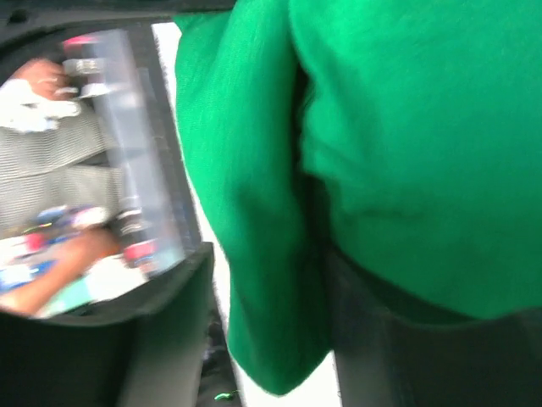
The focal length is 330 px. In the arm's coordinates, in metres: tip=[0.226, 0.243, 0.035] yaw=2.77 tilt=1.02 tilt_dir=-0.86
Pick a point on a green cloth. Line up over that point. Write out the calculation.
Green cloth: at (420, 137)
Going straight down, the gripper lands at: (306, 235)
Error right in the picture ≈ 0.055 m
Error up in the picture ≈ 0.061 m
Picture right, in the arm's axes = (cos(yaw), sin(yaw)) = (cos(2.77), sin(2.77)) = (-0.932, 0.363)
Picture up, in the arm's axes = (-sin(yaw), cos(yaw)) = (-0.363, -0.932)
Move = error right × picture right + error up × picture up = 0.055 × (-0.932, 0.363) + 0.061 × (-0.363, -0.932) = (-0.073, -0.037) m
Goal = tip + move = (0.226, 0.243) + (-0.073, -0.037) = (0.153, 0.206) m
Length of the move = √((-0.073)² + (-0.037)²) = 0.082 m
Lined up before moving (within 0.02 m)? 0.082 ≥ 0.02, so no
